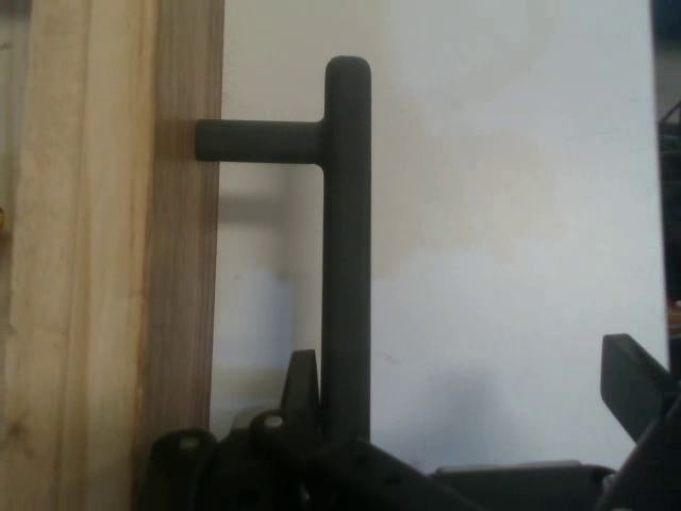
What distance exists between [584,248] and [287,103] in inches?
5.50

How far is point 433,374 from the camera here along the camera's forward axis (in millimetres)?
263

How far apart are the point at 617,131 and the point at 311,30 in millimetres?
140

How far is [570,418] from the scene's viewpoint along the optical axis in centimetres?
26.4

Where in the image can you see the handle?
(347, 265)

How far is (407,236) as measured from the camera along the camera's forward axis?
0.885 ft

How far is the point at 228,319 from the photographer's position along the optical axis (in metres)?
0.262

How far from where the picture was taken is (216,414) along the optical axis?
10.12 inches

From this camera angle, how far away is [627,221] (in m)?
0.276

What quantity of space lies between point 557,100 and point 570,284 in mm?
80

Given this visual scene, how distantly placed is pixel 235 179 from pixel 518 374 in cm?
14.2

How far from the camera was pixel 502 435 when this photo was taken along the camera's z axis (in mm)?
261

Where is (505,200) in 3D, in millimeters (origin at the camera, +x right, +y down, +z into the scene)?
(70, -23, 274)

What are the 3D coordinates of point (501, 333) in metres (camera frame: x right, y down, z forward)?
(0.066, 0.033, 0.266)

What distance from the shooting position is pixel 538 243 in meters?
0.272
